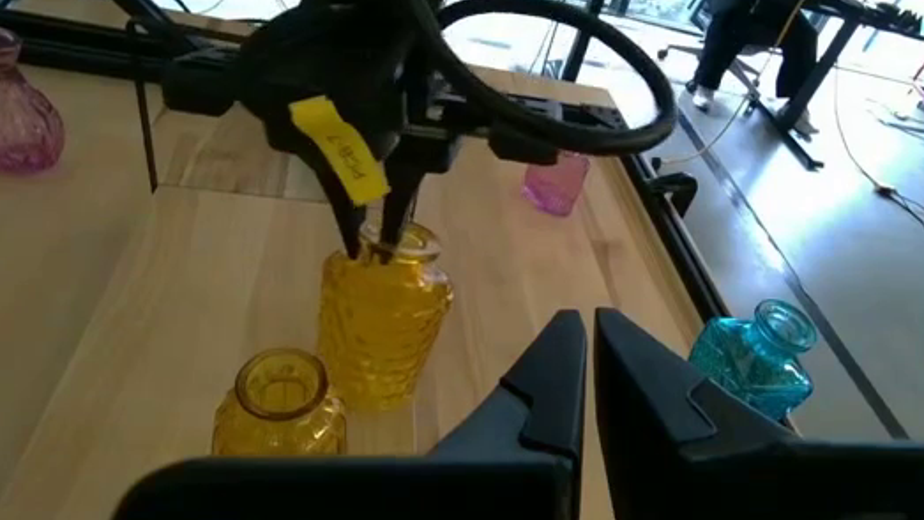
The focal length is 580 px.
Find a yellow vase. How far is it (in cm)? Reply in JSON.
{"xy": [387, 298], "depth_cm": 31.0}
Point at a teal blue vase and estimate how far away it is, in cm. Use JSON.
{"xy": [744, 351], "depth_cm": 42.5}
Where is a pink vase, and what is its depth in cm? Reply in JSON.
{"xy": [11, 117], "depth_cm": 44.0}
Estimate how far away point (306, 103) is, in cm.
20.3
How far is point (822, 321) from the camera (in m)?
2.108
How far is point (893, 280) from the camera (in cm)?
247.3
